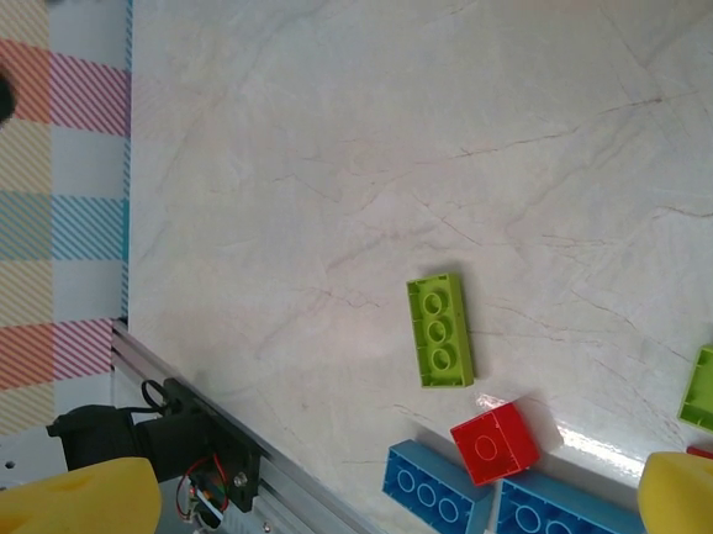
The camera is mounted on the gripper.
The physical length of the green lego at (434, 296) comes to roughly 6.3 cm.
Between the green lego at (434, 296) and the blue lego at (423, 481), the distance is 10.8 cm.
The maximum extent of the blue lego at (423, 481) is roughly 6.7 cm.
Side to side, the width of the blue lego at (423, 481) is about 3.7 cm.
The blue lego at (423, 481) appears at a camera distance of 28.2 cm.
